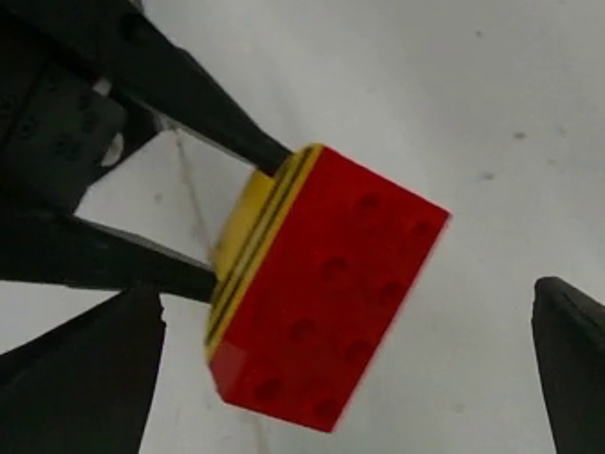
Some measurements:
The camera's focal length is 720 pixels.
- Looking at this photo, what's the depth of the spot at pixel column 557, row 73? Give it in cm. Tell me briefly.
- The spot at pixel column 557, row 73 appears at a camera distance of 36.3cm.
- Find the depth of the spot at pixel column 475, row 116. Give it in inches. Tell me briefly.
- The distance from the camera to the spot at pixel column 475, row 116 is 15.1in.
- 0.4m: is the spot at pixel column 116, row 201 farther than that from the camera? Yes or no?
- yes
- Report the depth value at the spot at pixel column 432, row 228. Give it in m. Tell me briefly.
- Measured from the camera, the spot at pixel column 432, row 228 is 0.172m away.
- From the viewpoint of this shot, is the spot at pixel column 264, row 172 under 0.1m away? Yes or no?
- no
